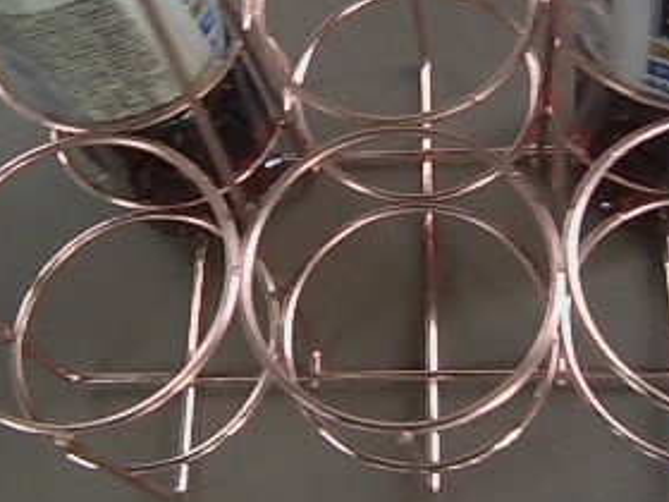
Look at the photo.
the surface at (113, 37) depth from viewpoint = 12 inches
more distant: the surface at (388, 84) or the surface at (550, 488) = The surface at (388, 84)
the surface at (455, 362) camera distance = 16 inches
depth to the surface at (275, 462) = 16 inches
